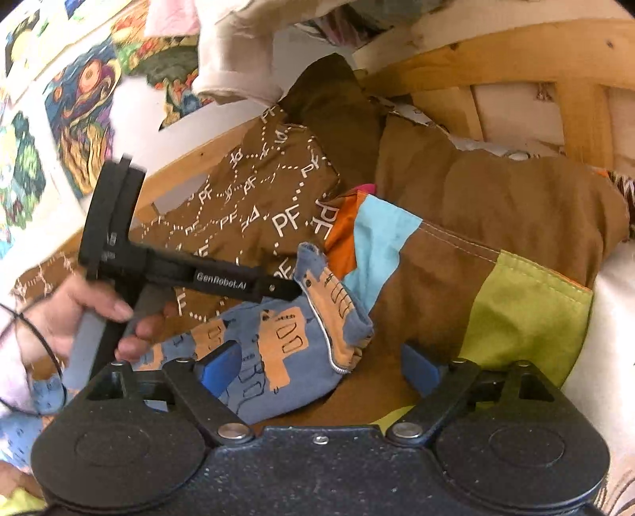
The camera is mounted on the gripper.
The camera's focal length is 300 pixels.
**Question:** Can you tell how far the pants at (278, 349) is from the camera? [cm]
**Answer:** 21.5 cm.

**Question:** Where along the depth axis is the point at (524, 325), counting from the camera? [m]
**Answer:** 0.091 m.

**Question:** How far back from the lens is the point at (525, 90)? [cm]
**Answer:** 20.7 cm.

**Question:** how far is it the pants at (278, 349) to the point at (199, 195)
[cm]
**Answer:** 41.9 cm.

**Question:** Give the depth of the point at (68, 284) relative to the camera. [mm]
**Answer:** 159 mm.

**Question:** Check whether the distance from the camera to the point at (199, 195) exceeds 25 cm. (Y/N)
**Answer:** Y.

